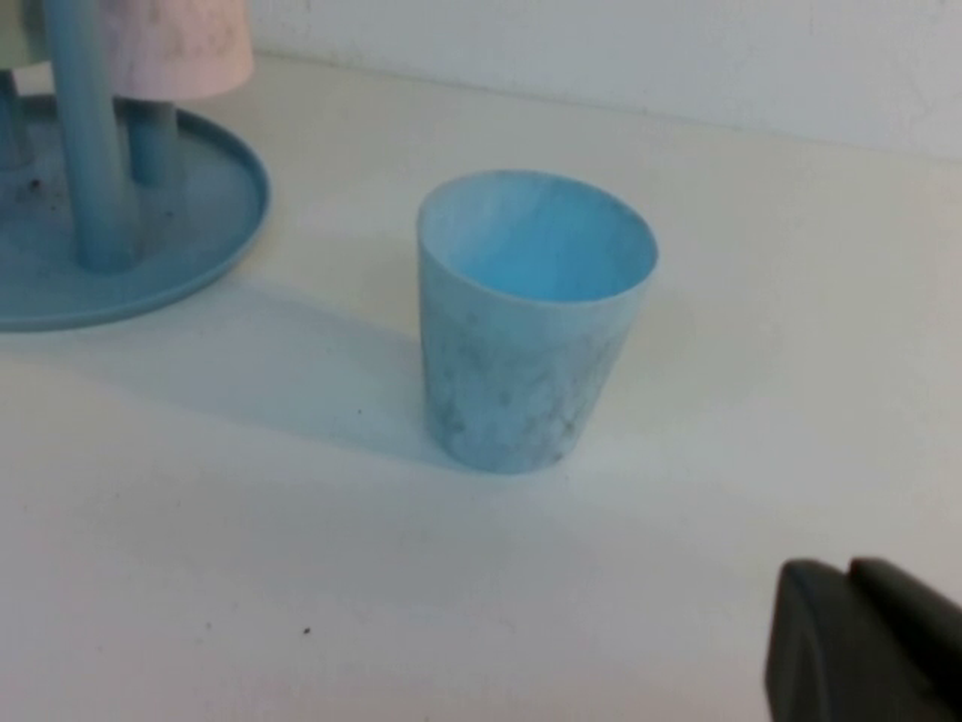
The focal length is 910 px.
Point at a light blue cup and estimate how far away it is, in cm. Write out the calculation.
Pixel: (538, 262)
Edge pixels: (536, 172), (544, 467)
Span in pixels = √((544 − 536)² + (467 − 172)²) = 295 px
True span ≈ 10.7 cm
Distance from the camera = focal length × true span ÷ span in pixels = 910 × 10.7 ÷ 295 = 33.0 cm
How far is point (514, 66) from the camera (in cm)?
55.9
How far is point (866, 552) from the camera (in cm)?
32.9
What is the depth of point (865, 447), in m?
0.370
